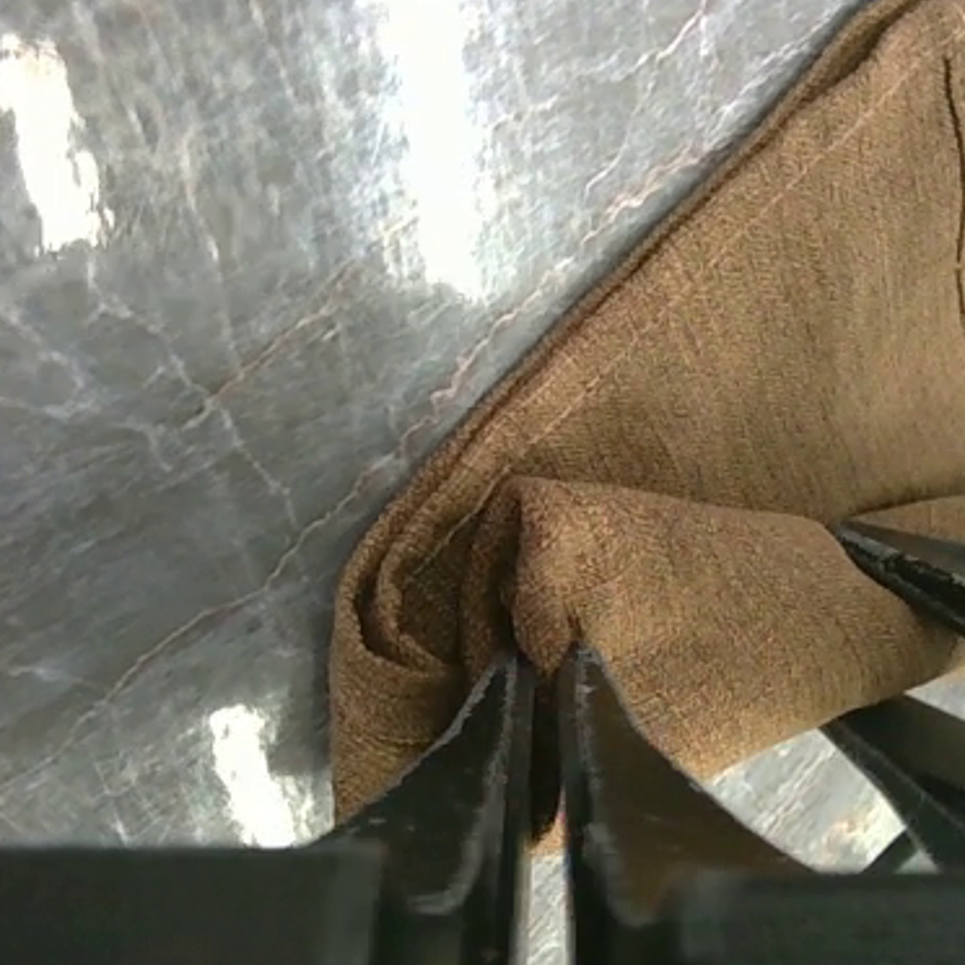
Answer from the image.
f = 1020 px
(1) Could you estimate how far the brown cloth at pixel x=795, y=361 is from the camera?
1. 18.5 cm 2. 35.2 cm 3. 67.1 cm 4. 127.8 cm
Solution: 1.
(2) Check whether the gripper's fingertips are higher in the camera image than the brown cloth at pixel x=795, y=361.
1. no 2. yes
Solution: 1.
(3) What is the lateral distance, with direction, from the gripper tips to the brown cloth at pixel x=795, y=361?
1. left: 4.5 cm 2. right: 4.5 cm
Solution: 2.
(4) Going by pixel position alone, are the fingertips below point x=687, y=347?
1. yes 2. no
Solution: 1.
